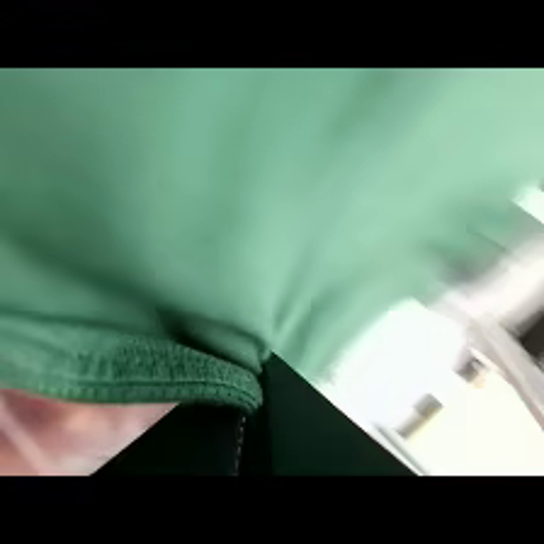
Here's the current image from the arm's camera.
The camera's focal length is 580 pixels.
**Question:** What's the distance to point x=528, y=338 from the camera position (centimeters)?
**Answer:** 72.3 centimeters.

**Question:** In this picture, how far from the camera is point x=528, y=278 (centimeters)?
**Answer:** 68.8 centimeters.

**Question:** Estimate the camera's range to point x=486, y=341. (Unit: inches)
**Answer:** 23.1 inches.

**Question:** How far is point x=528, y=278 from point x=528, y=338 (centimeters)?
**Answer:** 8.5 centimeters.

